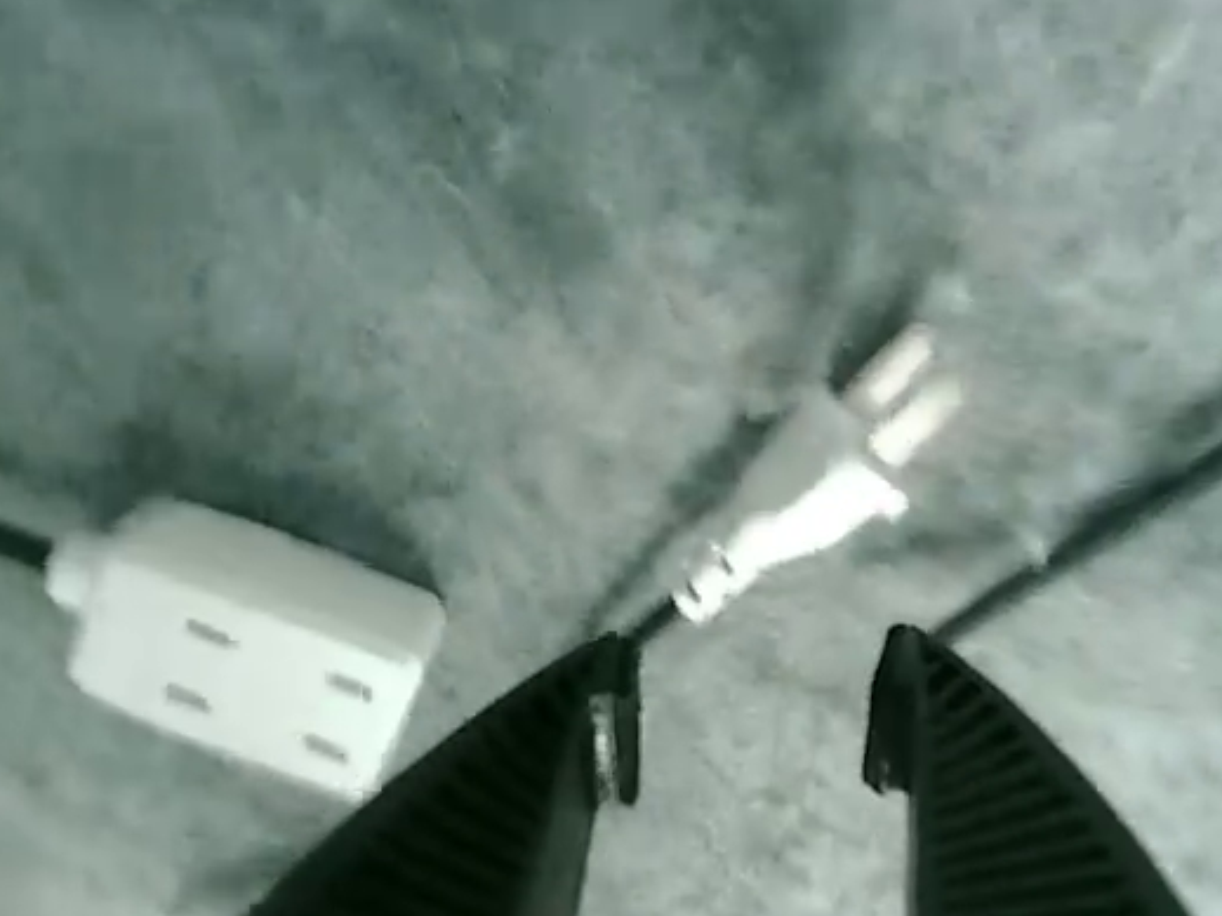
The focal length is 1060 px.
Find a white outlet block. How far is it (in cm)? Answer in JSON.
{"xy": [243, 646], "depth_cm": 15.7}
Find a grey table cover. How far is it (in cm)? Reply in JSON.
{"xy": [422, 170], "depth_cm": 14.6}
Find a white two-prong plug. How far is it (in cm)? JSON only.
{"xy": [818, 495], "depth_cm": 16.5}
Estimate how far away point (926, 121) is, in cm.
14.5
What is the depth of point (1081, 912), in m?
0.082
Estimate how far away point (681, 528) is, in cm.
16.8
